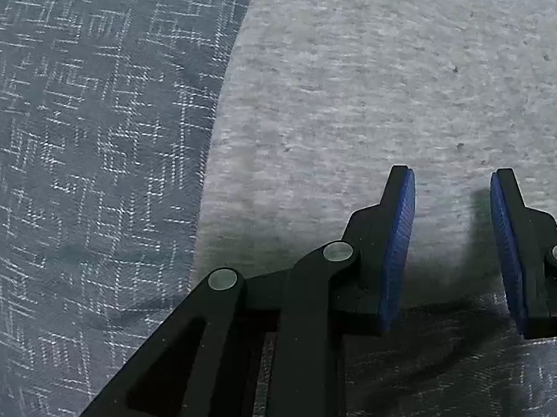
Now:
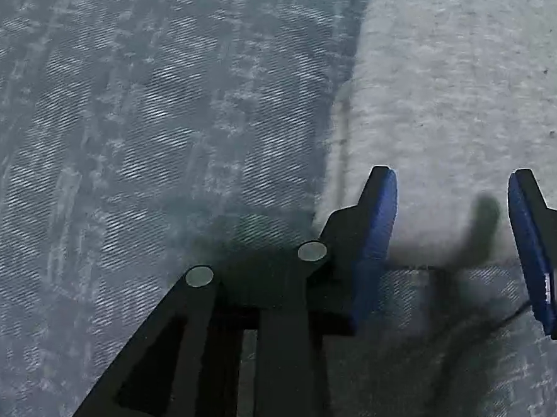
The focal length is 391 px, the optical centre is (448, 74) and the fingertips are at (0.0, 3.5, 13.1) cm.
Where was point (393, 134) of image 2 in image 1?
[252, 164]
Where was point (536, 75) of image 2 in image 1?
[444, 76]
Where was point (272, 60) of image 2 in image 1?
[150, 92]
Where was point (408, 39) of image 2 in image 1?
[280, 48]
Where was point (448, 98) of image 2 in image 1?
[326, 113]
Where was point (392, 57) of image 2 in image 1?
[259, 71]
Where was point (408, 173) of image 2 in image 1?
[271, 207]
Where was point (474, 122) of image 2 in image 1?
[358, 141]
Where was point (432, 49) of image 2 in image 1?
[310, 55]
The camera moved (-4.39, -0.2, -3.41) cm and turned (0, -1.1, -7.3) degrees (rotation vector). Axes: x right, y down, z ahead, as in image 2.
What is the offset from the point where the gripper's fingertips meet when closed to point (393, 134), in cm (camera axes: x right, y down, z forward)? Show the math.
Match in image 1: (252, 164)
Lens distortion: too large to triangulate
Estimated depth ≈ 15.7 cm
Right of the camera = (x - centre x) × depth / focal length = (393 - 448) × 15.7 / 391 = -2.2 cm
Down from the camera = (y - centre y) × depth / focal length = (134 - 74) × 15.7 / 391 = 2.4 cm
Offset = (right, down, depth) - fingertips = (-2.2, 2.4, 15.7) - (0.0, 3.5, 13.1) = (-2.2, -1.1, 2.6) cm
Between the fingers? no
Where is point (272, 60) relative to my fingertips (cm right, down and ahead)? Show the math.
Match in image 1: (150, 92)
Lens distortion: too large to triangulate
Estimated depth ≈ 16.9 cm
Right of the camera ≈ -8.2 cm
Down from the camera ≈ -0.7 cm
Offset = (right, down, depth) - fingertips = (-8.2, -0.7, 16.9) - (0.0, 3.5, 13.1) = (-8.2, -4.2, 3.8) cm
Between the fingers? no
